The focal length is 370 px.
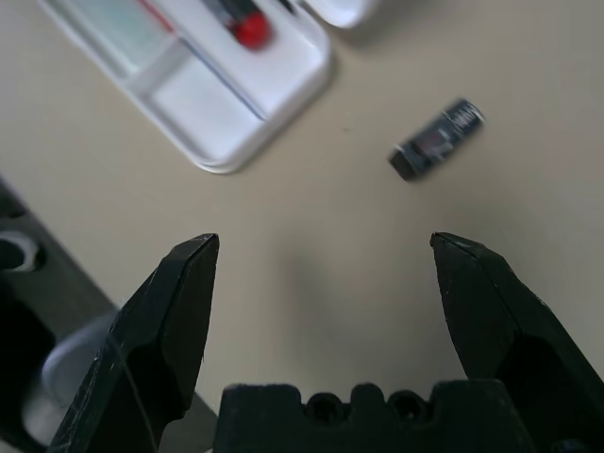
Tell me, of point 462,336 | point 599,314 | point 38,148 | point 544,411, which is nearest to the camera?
point 544,411

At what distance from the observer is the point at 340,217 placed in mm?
187

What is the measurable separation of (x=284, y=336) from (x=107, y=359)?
0.400 ft

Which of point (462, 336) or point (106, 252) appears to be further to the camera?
point (106, 252)

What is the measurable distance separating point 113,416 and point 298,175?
0.140 meters

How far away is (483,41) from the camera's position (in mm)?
184

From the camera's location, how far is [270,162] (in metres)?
0.189

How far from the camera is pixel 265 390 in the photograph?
0.204 feet

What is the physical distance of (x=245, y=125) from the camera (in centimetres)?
18.9

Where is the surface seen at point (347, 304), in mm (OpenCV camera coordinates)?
(26, 39, 185)

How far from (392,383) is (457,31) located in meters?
0.179

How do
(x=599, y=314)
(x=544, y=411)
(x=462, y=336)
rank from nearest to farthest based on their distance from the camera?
(x=544, y=411)
(x=462, y=336)
(x=599, y=314)

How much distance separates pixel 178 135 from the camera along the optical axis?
0.191m

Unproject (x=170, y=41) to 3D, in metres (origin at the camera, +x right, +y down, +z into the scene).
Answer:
(-0.065, -0.095, 0.190)

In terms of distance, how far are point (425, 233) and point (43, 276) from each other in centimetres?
108.0

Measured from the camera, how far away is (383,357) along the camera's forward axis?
0.598 feet

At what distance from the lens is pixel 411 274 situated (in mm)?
183

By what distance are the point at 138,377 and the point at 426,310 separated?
0.473ft

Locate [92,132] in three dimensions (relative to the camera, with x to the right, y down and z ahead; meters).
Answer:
(-0.109, -0.050, 0.198)

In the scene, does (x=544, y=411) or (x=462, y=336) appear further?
(x=462, y=336)

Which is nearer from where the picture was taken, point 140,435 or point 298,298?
point 140,435

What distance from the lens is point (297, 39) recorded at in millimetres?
185

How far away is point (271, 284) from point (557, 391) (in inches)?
5.26
